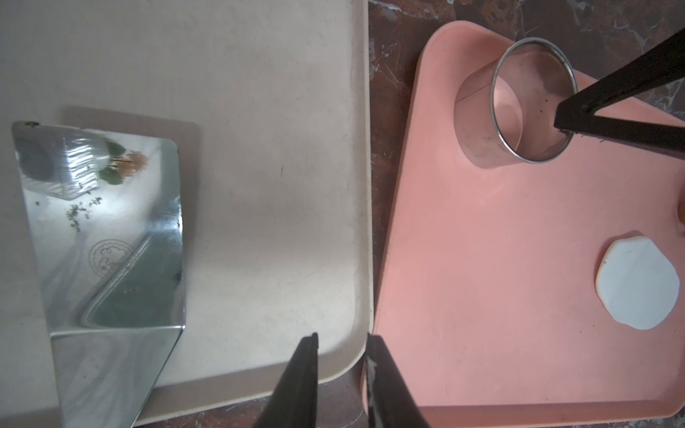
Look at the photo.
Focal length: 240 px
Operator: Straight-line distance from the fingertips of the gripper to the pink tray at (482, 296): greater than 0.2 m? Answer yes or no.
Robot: No.
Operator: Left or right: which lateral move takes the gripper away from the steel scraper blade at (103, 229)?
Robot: right
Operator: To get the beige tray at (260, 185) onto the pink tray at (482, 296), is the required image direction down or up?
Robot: down
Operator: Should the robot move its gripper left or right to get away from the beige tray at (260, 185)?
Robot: right
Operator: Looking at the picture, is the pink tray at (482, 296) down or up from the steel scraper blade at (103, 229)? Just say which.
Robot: down
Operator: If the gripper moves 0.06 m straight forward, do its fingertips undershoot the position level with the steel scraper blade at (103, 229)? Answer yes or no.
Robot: No.
